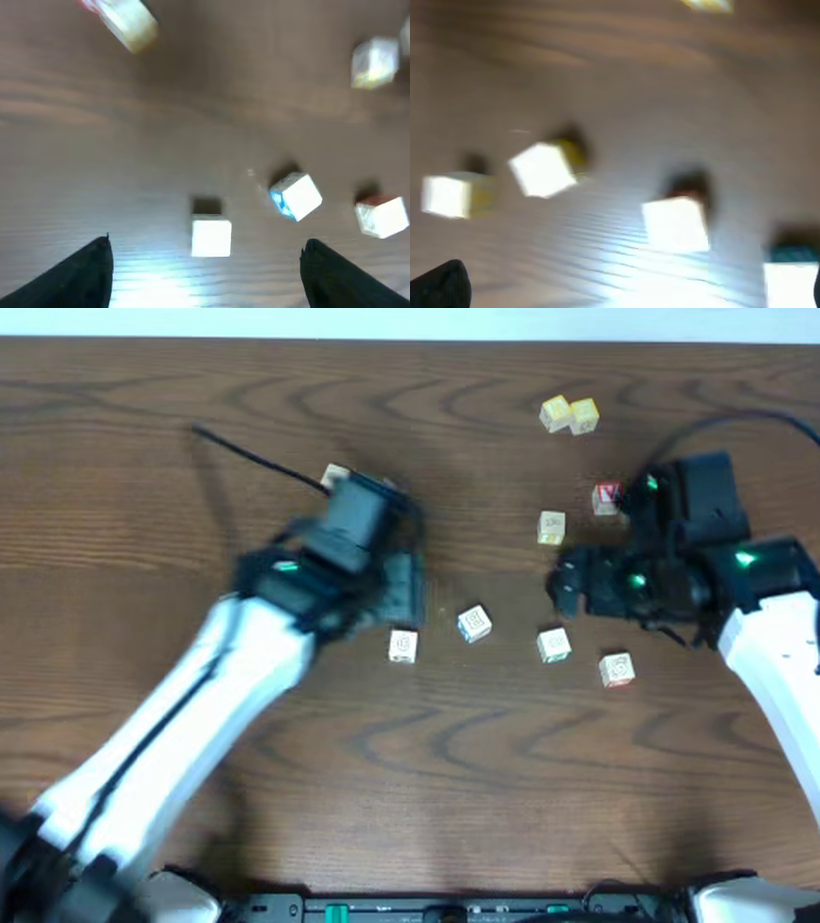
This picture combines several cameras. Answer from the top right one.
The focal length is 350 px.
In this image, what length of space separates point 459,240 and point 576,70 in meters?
0.186

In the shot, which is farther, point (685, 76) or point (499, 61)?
point (499, 61)

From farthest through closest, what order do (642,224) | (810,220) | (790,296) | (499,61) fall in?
1. (499,61)
2. (642,224)
3. (810,220)
4. (790,296)

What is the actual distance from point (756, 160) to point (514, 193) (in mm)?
194

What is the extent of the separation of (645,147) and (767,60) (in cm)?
10.1

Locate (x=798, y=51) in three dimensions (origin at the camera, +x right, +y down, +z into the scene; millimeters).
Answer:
(118, -66, 220)

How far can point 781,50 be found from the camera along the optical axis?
22.4cm

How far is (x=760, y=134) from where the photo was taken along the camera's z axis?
0.758 feet

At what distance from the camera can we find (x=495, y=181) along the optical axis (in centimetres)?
30.6

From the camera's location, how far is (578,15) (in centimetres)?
27.1

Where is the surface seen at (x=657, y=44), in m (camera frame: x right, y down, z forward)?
(0.031, -0.078, 0.252)

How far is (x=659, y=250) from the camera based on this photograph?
25.9cm

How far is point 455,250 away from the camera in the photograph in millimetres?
325

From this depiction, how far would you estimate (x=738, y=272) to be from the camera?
241mm

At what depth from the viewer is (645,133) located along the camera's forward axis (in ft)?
0.846

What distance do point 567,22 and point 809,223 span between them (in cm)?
22.6

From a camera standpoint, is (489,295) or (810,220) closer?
(810,220)

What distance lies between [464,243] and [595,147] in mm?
154

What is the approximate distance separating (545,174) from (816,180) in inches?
7.17

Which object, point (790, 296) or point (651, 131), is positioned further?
point (651, 131)

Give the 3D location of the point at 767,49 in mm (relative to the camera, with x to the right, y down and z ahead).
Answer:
(100, -69, 227)

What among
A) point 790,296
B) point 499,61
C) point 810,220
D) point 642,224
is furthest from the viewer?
point 499,61

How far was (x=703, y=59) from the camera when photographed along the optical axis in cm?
24.1
